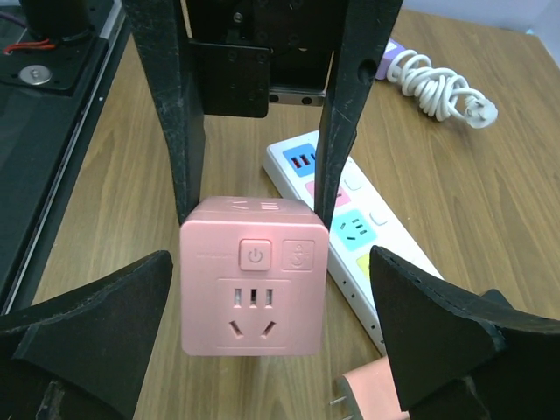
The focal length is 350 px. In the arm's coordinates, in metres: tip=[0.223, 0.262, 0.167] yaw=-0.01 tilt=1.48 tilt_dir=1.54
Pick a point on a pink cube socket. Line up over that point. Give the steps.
Pink cube socket: pixel (255, 253)
Where the gripper would land: (269, 257)
Gap right in the image ≈ -0.009 m
Gap up in the image ≈ -0.010 m
Image right, in the arm's axes = (cos(yaw), sin(yaw)) = (cos(-0.01), sin(-0.01)) = (1.000, -0.010)
Image up, in the arm's axes = (-sin(yaw), cos(yaw)) = (0.010, 1.000)
Move = gap right × image right + gap up × image up = -0.009 × (1.000, -0.010) + (-0.010) × (0.010, 1.000) = (-0.009, -0.010) m
Goal = tip + move = (0.223, 0.262) + (-0.009, -0.010) = (0.214, 0.252) m
Length of the move = √((-0.009)² + (-0.010)²) = 0.013 m
Lined up to begin with (within 0.02 m)? 0.013 < 0.02, so yes
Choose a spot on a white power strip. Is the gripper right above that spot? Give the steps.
White power strip: pixel (364, 222)
Where the gripper would land: (269, 257)
Gap right in the image ≈ 0.107 m
Gap up in the image ≈ 0.100 m
Image right, in the arm's axes = (cos(yaw), sin(yaw)) = (cos(-0.01), sin(-0.01)) = (1.000, -0.010)
Image up, in the arm's axes = (-sin(yaw), cos(yaw)) = (0.010, 1.000)
Move = gap right × image right + gap up × image up = 0.107 × (1.000, -0.010) + 0.100 × (0.010, 1.000) = (0.108, 0.099) m
Goal = tip + move = (0.223, 0.262) + (0.108, 0.099) = (0.331, 0.361) m
Length of the move = √(0.108² + 0.099²) = 0.147 m
Lined up (within 0.02 m)? 0.147 ≥ 0.02, so no
